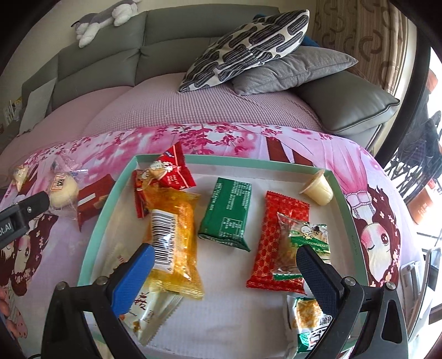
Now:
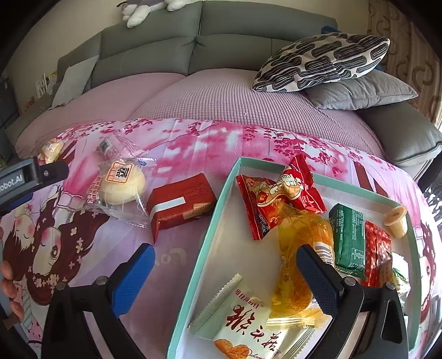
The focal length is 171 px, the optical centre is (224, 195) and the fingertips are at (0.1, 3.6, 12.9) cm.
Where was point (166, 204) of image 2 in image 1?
[84, 200]
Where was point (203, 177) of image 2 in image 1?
[109, 176]
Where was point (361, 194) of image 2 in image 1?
[262, 166]
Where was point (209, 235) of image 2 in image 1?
[102, 218]
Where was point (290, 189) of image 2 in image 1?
[155, 172]
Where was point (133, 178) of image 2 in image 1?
[66, 185]
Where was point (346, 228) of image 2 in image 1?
[219, 199]
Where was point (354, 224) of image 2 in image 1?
[233, 194]
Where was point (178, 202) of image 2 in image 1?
[90, 197]
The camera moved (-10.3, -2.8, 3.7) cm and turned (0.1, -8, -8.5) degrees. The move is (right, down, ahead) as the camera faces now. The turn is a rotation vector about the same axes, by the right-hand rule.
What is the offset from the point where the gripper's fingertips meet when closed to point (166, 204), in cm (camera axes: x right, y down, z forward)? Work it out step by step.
In image 1: (84, 200)
Lens distortion: too large to triangulate
Depth by eye ≈ 15.7 cm
Right of the camera ≈ -5.5 cm
Down from the camera ≈ 0.9 cm
Offset = (right, down, depth) − fingertips = (-5.5, 0.9, 15.7) − (0.1, 3.6, 12.9) = (-5.6, -2.7, 2.8) cm
If I closed now, would that point be between the fingertips? no
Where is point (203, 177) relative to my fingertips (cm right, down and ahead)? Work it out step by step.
In image 1: (109, 176)
Lens distortion: too large to triangulate
Depth by eye ≈ 18.1 cm
Right of the camera = (x − centre x) × depth ÷ focal length = (203 − 224) × 18.1 ÷ 171 = -2.2 cm
Down from the camera = (y − centre y) × depth ÷ focal length = (177 − 195) × 18.1 ÷ 171 = -1.9 cm
Offset = (right, down, depth) − fingertips = (-2.2, -1.9, 18.1) − (0.1, 3.6, 12.9) = (-2.3, -5.5, 5.2) cm
If I closed now, would that point be between the fingertips? no
